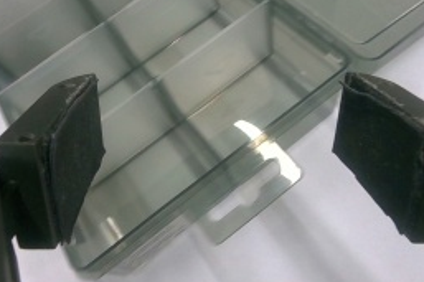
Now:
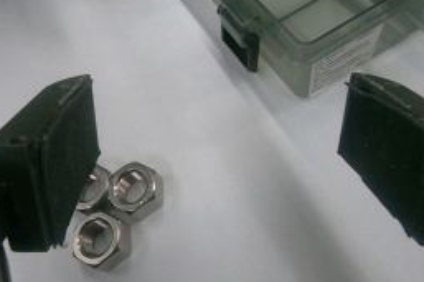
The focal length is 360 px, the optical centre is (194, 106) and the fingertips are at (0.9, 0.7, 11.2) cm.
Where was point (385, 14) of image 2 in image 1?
[175, 211]
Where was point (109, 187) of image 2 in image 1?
out of view
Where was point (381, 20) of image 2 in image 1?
[175, 216]
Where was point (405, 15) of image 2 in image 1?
[191, 211]
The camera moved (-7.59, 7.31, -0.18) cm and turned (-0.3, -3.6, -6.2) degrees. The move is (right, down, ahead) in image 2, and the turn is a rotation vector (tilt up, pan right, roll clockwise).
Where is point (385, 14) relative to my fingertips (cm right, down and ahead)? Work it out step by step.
Same point in image 1: (175, 211)
Lens distortion: small
With the camera's turn undone = (175, 211) rotated by (0.3, 3.6, 6.2) degrees = (187, 207)
Parallax in x = 187 − 385 = -198 px
Pixels from centre = 187 − 194 = -7 px
Depth = (focal length × move right − pixels from centre × move ahead) / parallax = (360 × (-7.59) − (-7) × (-0.18)) / (-198) = (-2732.4 − 1.26) / (-198) = -2733.66 / (-198) = 13.8 cm
Right of the camera = (x − centre x) × depth / focal length = (385 − 194) × 13.8 / 360 = 7.3 cm
Down from the camera = (y − centre y) × depth / focal length = (14 − 106) × 13.8 / 360 = -3.5 cm
Offset = (right, down, depth) − fingertips = (7.3, -3.5, 13.8) − (0.9, 0.7, 11.2) = (6.4, -4.2, 2.6) cm
Is that point where the fingertips would close? no
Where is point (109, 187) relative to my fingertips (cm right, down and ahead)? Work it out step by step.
Same point in image 1: out of view, so can't triangulate
Depth by eye ≈ 15.1 cm
Right of the camera = (x − centre x) × depth / focal length = (109 − 194) × 15.1 / 360 = -3.6 cm
Down from the camera = (y − centre y) × depth / focal length = (187 − 106) × 15.1 / 360 = 3.4 cm
Offset = (right, down, depth) − fingertips = (-3.6, 3.4, 15.1) − (0.9, 0.7, 11.2) = (-4.5, 2.7, 3.9) cm
Is that point where the fingertips would close? no
